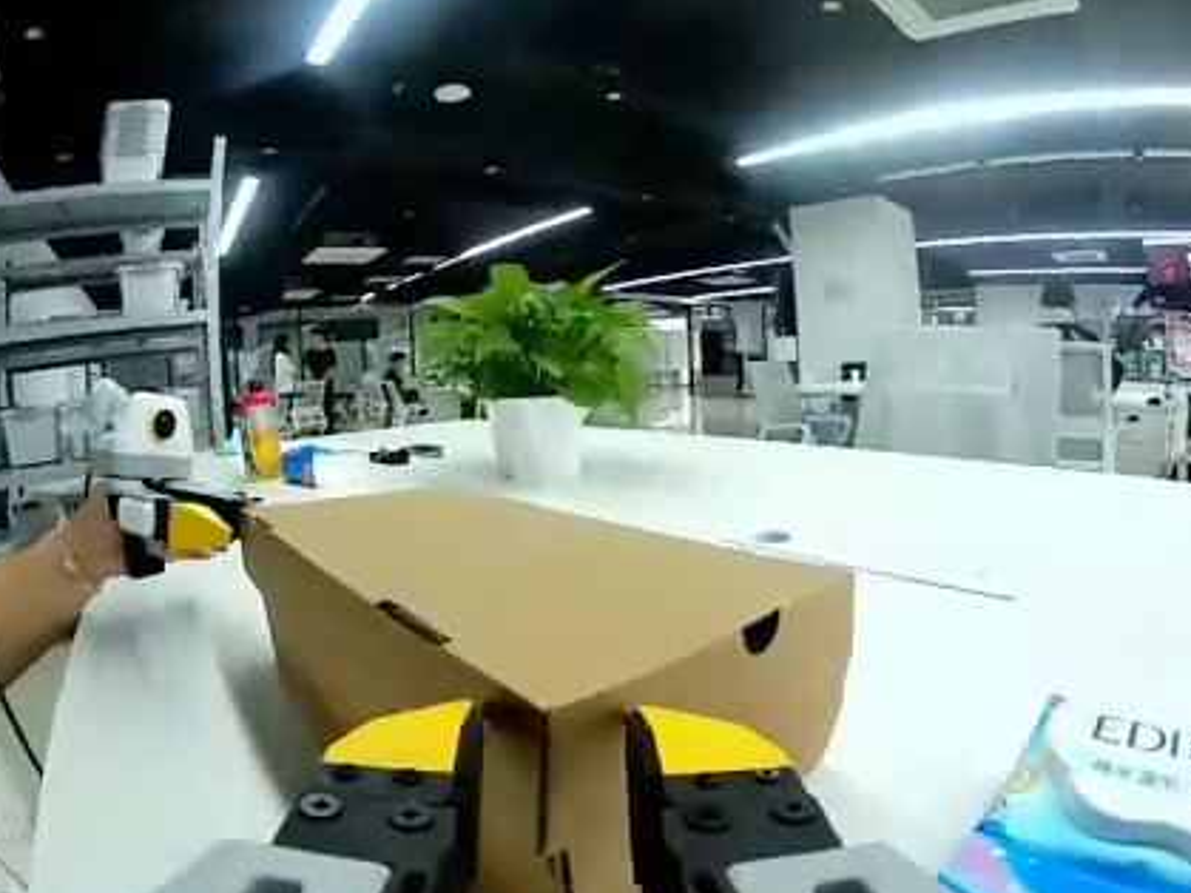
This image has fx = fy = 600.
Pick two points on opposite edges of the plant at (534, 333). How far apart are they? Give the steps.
Real size ≈ 33.3 cm
Opposite edges: (434, 322), (645, 347)
Size in the image = √((645 − 434)² + (347 − 322)²) = 212 px
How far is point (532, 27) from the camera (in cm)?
242.4
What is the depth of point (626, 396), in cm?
89.4
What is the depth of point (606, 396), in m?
0.877
